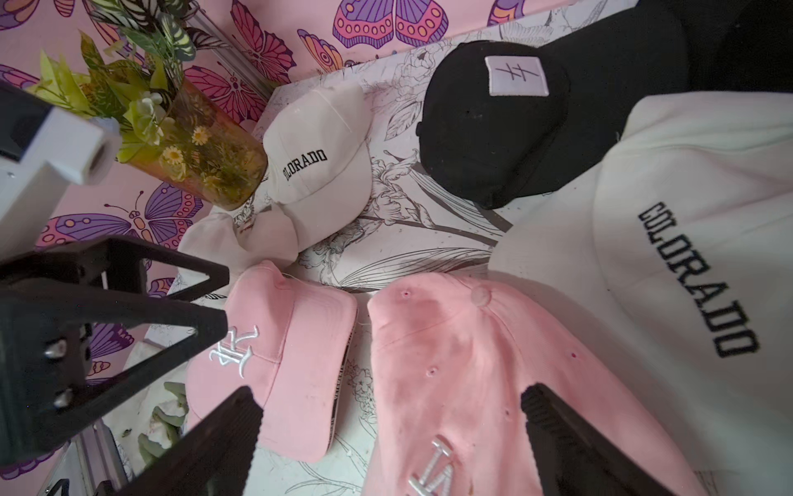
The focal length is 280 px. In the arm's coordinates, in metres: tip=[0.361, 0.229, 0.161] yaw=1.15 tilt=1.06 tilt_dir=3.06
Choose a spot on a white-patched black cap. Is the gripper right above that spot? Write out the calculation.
White-patched black cap: pixel (492, 129)
Where the gripper would land: (478, 406)
Gap right in the image ~ 0.045 m
Gap up in the image ~ 0.190 m
Image right, in the arm's axes = (cos(yaw), sin(yaw)) = (cos(1.15), sin(1.15)) = (0.408, 0.913)
Image up, in the arm's axes = (-sin(yaw), cos(yaw)) = (-0.913, 0.408)
Move = gap right * image right + gap up * image up = 0.045 * (0.408, 0.913) + 0.190 * (-0.913, 0.408) = (-0.155, 0.119) m
Target = tip + move = (0.361, 0.229) + (-0.155, 0.119) = (0.206, 0.348) m
Length of the move = sqrt((-0.155)**2 + 0.119**2) = 0.195 m
Lined up (within 0.02 m)? 0.195 >= 0.02, so no
